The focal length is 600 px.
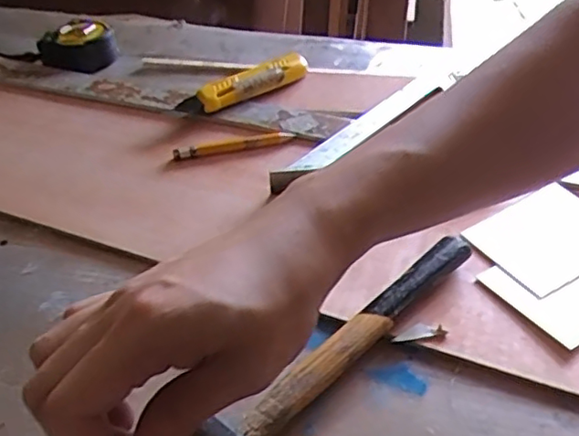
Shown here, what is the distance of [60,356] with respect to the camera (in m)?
0.227

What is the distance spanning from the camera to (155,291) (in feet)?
0.726

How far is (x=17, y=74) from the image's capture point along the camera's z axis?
60.3 centimetres

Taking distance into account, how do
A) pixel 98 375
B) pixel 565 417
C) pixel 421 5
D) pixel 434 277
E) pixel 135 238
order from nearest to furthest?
pixel 98 375, pixel 565 417, pixel 434 277, pixel 135 238, pixel 421 5

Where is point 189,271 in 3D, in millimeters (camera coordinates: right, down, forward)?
(-38, 20, 231)

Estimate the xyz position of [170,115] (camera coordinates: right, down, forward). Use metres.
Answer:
(-0.104, -0.090, 0.523)

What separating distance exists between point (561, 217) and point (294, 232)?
278mm

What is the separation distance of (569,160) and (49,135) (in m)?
0.410

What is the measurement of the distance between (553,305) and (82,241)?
0.315 meters

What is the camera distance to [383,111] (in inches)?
21.03

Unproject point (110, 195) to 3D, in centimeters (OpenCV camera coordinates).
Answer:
(-13.7, -1.8, 45.9)

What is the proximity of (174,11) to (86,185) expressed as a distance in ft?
3.721

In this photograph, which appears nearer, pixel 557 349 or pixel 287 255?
pixel 287 255

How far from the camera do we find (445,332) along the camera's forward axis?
1.170 ft

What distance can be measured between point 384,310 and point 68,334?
18.6 cm

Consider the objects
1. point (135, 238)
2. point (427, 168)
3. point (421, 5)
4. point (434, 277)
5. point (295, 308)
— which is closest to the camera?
point (295, 308)

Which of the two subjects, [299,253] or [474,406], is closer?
[299,253]

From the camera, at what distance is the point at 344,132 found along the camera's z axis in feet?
1.642

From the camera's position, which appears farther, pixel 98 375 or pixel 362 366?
pixel 362 366

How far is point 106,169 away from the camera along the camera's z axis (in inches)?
19.09

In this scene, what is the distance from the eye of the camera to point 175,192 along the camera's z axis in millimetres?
461

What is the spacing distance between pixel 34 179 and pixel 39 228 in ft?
0.187

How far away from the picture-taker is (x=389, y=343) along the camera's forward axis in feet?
1.155
